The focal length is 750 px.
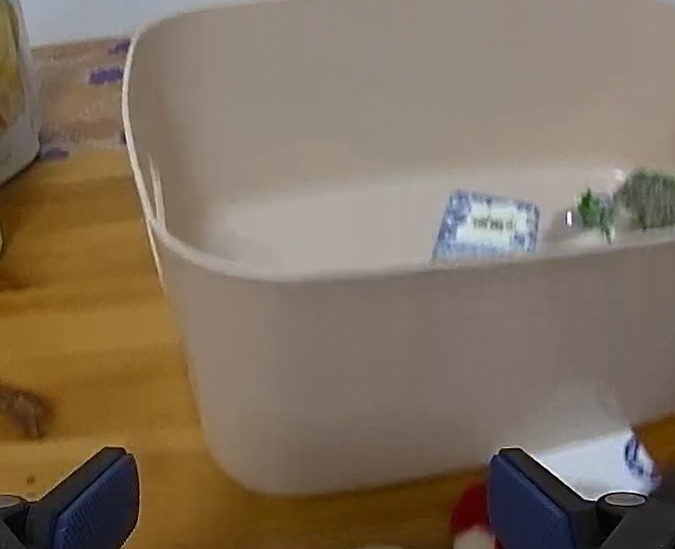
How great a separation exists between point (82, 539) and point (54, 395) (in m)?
0.20

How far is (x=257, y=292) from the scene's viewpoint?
18.3 cm

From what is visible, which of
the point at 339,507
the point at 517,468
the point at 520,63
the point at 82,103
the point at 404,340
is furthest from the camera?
the point at 82,103

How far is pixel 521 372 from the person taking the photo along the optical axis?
0.23 m

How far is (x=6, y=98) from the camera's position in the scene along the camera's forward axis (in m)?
0.41

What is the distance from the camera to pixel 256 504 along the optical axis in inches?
10.40

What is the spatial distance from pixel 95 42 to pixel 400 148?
0.33m

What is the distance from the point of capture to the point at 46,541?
10.1 cm

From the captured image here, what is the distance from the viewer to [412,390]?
0.721 ft

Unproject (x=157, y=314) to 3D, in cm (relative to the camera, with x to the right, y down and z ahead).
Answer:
(-8.3, 1.8, 34.0)

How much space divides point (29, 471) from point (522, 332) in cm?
19.2

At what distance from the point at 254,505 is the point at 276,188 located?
181 mm

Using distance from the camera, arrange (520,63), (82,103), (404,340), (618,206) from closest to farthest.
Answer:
(404,340) < (618,206) < (520,63) < (82,103)

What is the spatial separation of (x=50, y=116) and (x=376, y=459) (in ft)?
1.20

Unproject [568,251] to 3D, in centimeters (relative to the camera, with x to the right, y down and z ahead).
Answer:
(6.0, -0.6, 18.9)

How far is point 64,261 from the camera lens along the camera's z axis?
36.7 centimetres

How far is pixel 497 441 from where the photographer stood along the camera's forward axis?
0.25 metres

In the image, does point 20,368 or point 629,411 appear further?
point 20,368

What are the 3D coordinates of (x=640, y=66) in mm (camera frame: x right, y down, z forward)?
(172, -117, 390)

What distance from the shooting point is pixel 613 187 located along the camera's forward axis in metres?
0.42

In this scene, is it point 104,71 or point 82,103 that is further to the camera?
point 104,71

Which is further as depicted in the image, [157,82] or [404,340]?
[157,82]

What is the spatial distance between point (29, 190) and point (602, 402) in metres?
0.34
